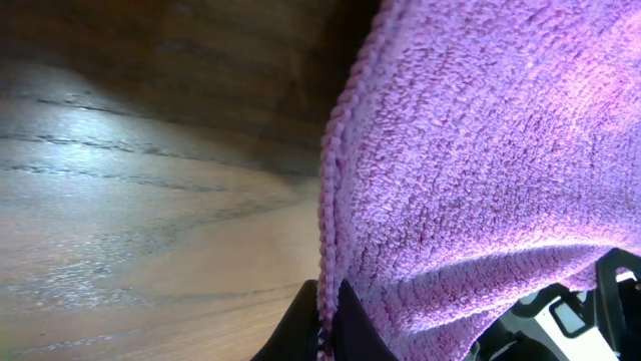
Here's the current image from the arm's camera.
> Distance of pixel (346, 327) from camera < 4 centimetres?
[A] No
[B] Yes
[A]
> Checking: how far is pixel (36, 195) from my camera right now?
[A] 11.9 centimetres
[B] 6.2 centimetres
[B]
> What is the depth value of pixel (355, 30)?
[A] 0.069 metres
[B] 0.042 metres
[A]
